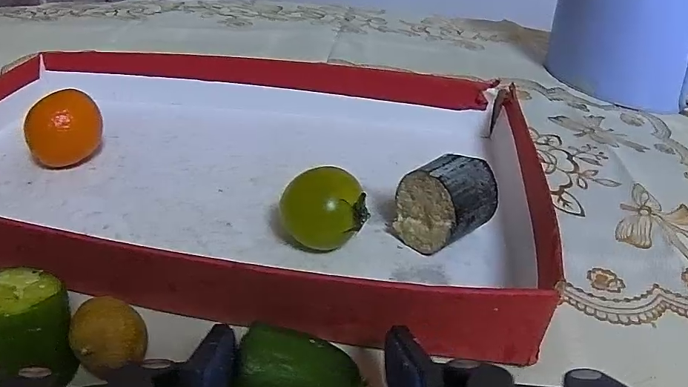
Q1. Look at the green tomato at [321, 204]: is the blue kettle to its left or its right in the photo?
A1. Right

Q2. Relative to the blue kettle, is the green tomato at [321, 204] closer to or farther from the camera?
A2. Closer

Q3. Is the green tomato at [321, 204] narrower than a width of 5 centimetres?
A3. Yes

